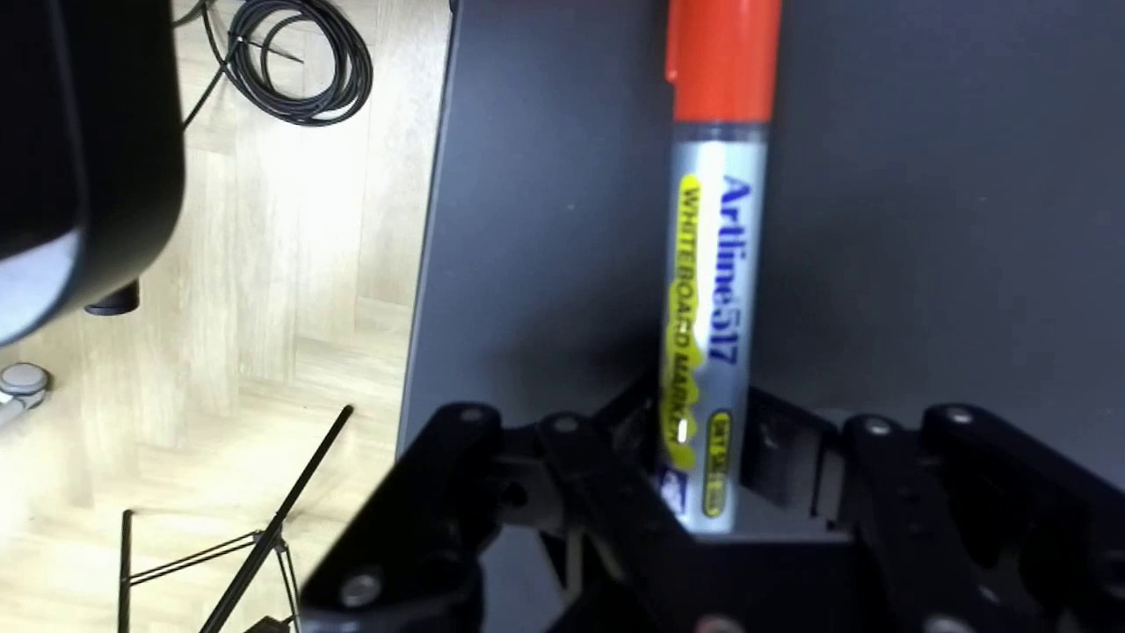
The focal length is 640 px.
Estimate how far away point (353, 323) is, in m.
0.989
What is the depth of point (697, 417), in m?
0.136
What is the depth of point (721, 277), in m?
0.127
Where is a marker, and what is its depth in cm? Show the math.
Pixel: (716, 264)
Edges: (667, 266), (756, 270)
Apparent size = sqrt((756 - 667)^2 + (270 - 266)^2) = 89 px
Actual size ≈ 1.8 cm
Distance = focal length * actual size / apparent size = 640 * 1.8 / 89 = 12.9 cm
